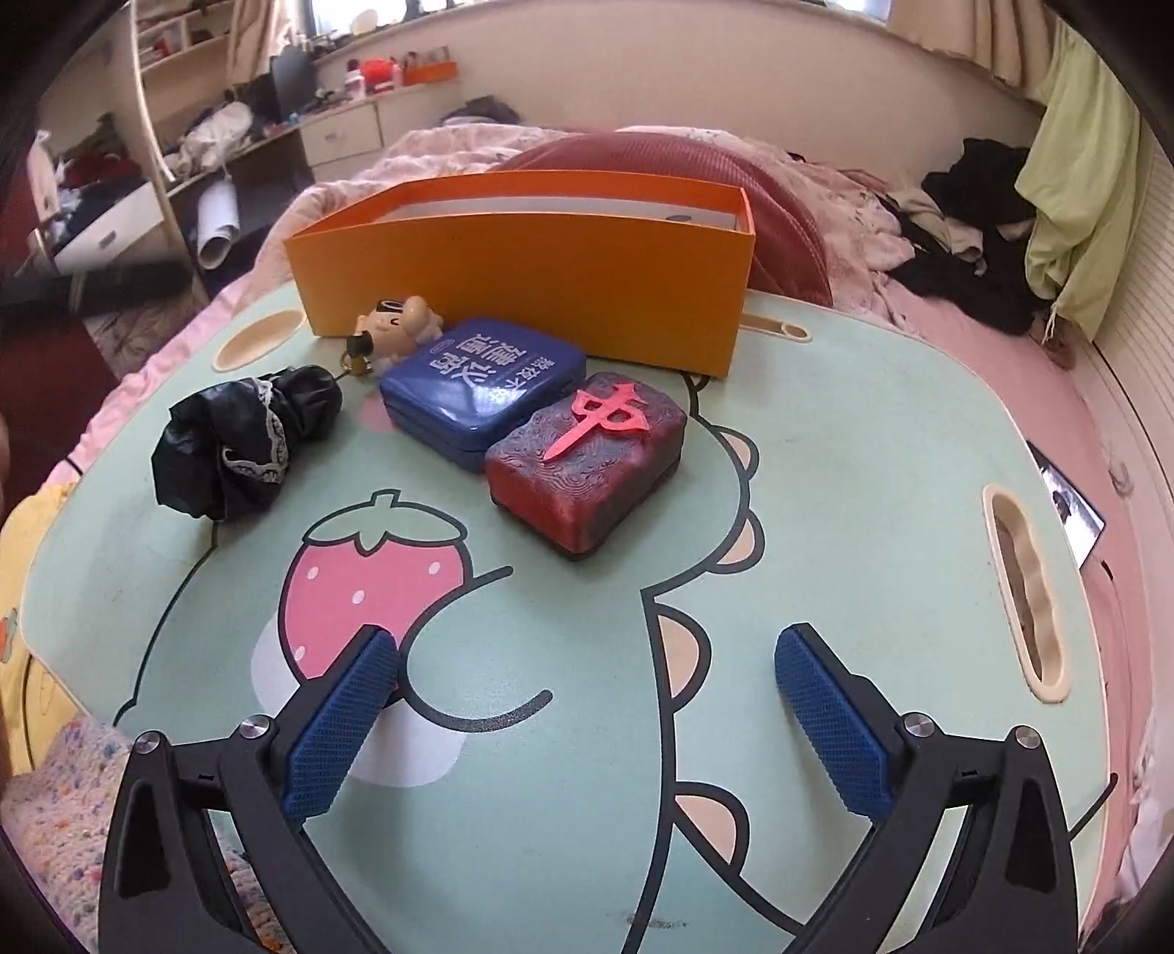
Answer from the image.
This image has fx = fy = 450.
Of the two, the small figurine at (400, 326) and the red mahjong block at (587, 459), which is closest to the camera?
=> red mahjong block
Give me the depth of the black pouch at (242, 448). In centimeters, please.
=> 13.0
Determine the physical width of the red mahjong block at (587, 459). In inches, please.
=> 1.7
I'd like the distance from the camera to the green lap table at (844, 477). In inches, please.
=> 6.1
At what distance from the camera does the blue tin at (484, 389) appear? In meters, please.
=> 0.154
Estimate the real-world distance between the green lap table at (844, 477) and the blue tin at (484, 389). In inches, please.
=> 5.5
